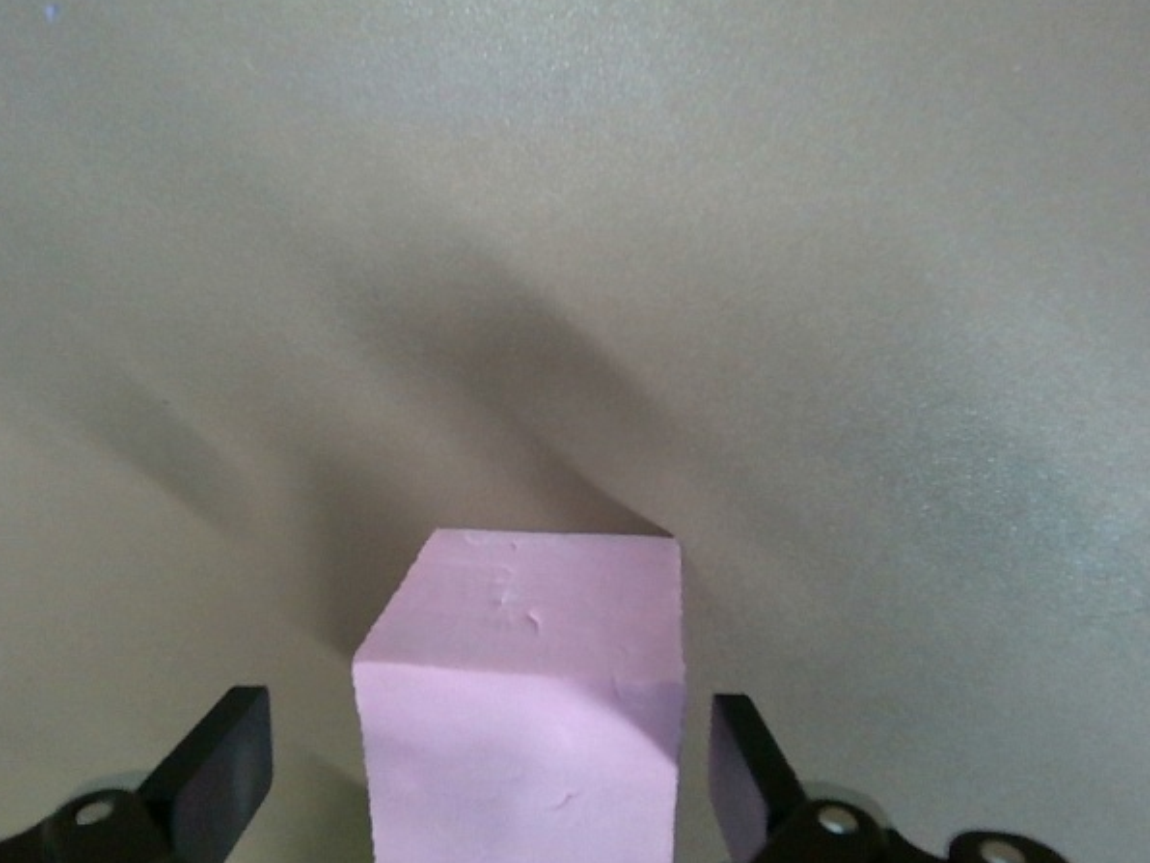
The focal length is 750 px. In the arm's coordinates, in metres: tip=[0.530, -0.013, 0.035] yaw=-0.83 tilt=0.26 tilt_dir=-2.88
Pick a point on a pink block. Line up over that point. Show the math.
Pink block: at (523, 719)
Spot straight below the gripper: (491, 731)
Gap right in the image ≈ 0.010 m
Gap up in the image ≈ 0.018 m
Image right, in the arm's axes = (cos(yaw), sin(yaw)) = (cos(-0.83), sin(-0.83)) = (0.675, -0.738)
Image up, in the arm's axes = (-sin(yaw), cos(yaw)) = (0.738, 0.675)
Move = gap right × image right + gap up × image up = 0.010 × (0.675, -0.738) + 0.018 × (0.738, 0.675) = (0.020, 0.005) m
Target = tip + move = (0.530, -0.013) + (0.020, 0.005) = (0.550, -0.008) m
Distance to move = √(0.020² + 0.005²) = 0.021 m
Lined up before the move (within 0.02 m)? 0.021 ≥ 0.02, so no
